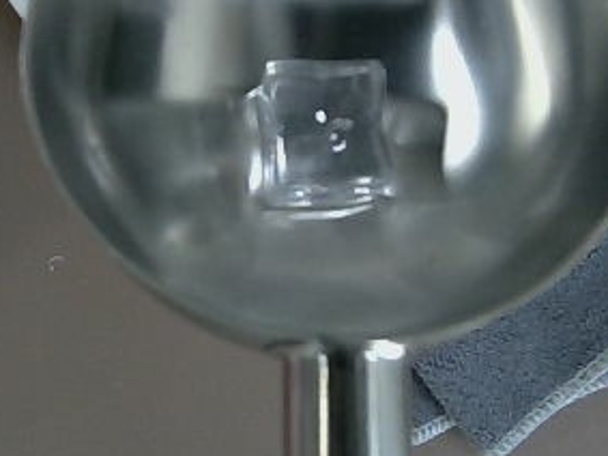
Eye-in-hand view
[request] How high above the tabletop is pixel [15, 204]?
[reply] About 0.0 centimeters.
